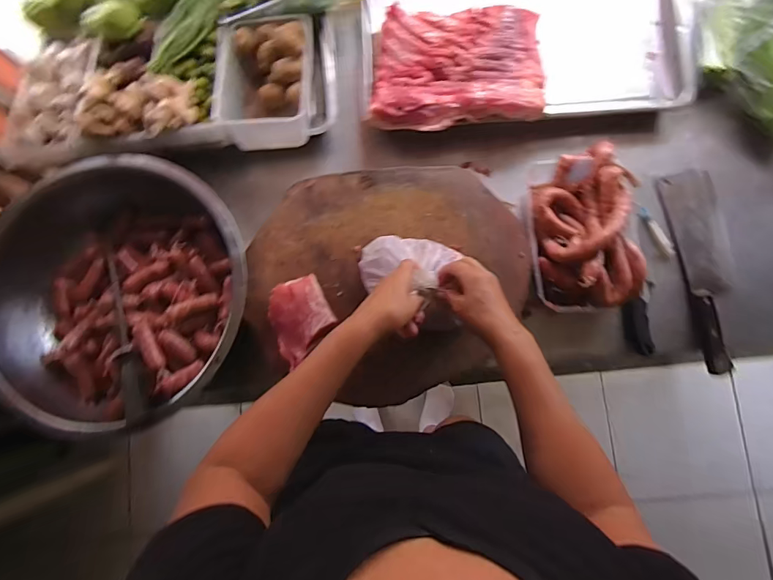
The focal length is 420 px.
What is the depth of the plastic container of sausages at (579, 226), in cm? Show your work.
Endpoints: (601, 141), (600, 308)
Physical span ~ 27.7 cm
Span in the image = sqrt((601 - 600)**2 + (308 - 141)**2) = 167 px
Distance from the camera = focal length * physical span / span in the image = 420 * 27.7 / 167 = 69.7 cm
